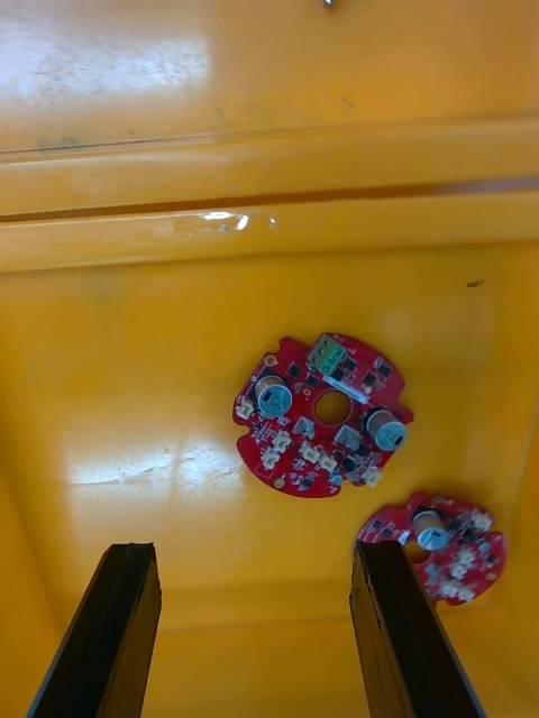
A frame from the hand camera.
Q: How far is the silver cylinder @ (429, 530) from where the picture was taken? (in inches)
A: around 9.7 inches
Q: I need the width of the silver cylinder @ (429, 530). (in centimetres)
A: around 1.6 centimetres
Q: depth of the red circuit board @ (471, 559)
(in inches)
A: around 10.4 inches
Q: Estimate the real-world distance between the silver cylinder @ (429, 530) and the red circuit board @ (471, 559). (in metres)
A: around 0.045 metres
